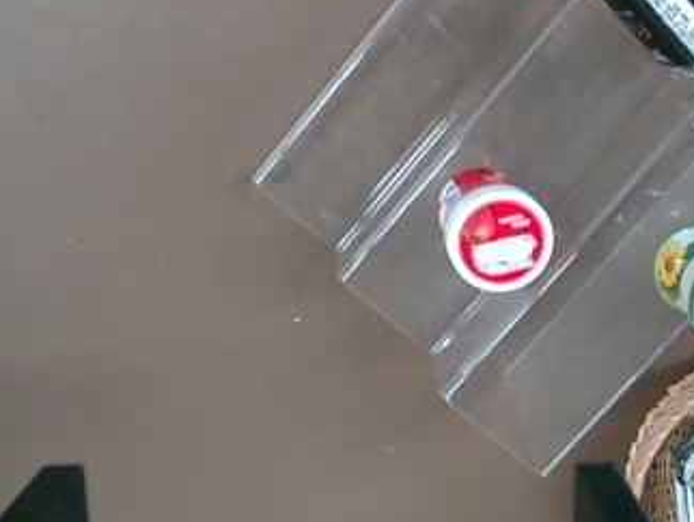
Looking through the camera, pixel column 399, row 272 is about 0.61 metres away.
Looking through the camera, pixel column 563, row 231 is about 0.60 metres away.
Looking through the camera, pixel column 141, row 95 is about 0.60 metres away.
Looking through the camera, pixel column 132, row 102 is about 0.60 metres away.
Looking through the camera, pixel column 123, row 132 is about 0.60 metres away.
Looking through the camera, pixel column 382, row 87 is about 0.59 metres away.
